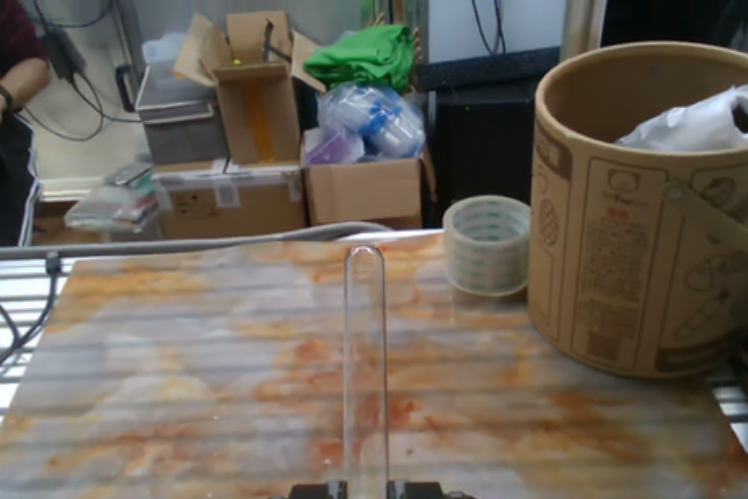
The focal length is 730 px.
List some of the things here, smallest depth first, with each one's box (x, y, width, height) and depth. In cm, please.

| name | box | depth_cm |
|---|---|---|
| clear tape roll | [443, 196, 88, 101] | 78.3 |
| open cardboard box | [173, 11, 153, 154] | 198.6 |
| open cardboard box | [303, 150, 132, 78] | 199.0 |
| gray plastic storage box | [137, 62, 91, 104] | 208.9 |
| white plastic bag | [318, 83, 107, 75] | 209.6 |
| black computer keyboard | [414, 47, 145, 44] | 217.3 |

